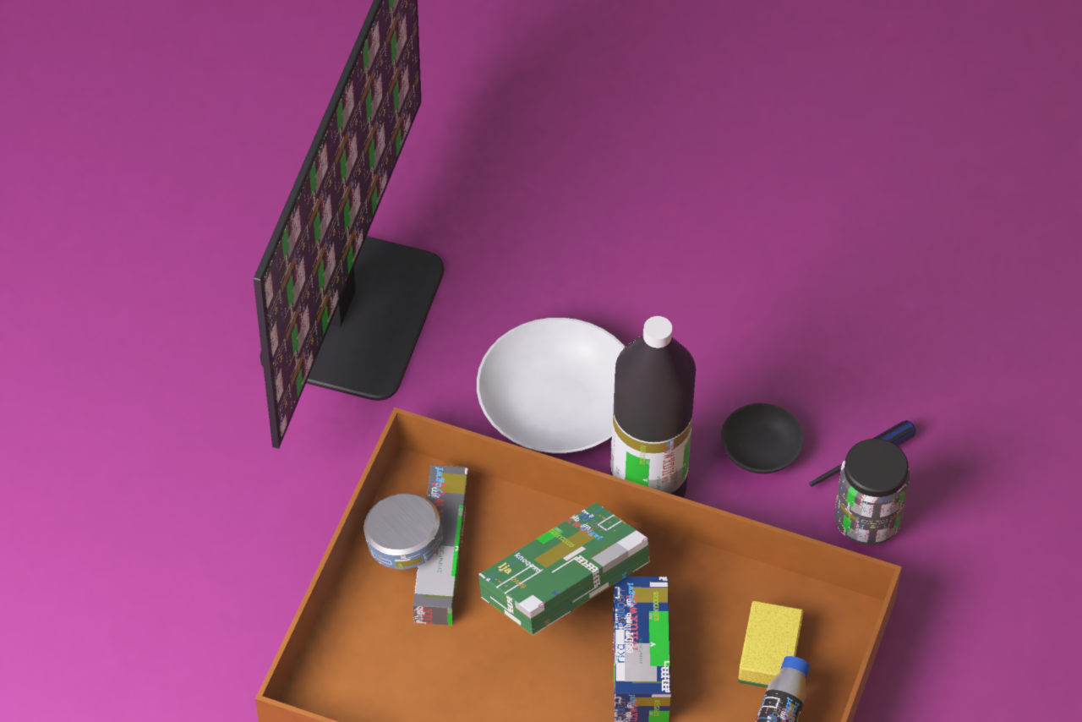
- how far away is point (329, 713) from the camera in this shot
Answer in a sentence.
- From where the picture was taken, point (329, 713) is about 11.7 ft away.
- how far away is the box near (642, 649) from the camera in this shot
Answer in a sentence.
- From where the picture was taken, the box near (642, 649) is about 11.6 ft away.
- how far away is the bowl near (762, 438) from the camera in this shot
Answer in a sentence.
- From where the picture was taken, the bowl near (762, 438) is about 12.4 ft away.
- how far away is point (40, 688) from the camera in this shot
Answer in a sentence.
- From where the picture was taken, point (40, 688) is about 11.7 ft away.
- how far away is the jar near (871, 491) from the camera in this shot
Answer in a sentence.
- From where the picture was taken, the jar near (871, 491) is about 11.8 ft away.
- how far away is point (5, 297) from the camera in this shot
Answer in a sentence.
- From where the picture was taken, point (5, 297) is about 12.7 ft away.
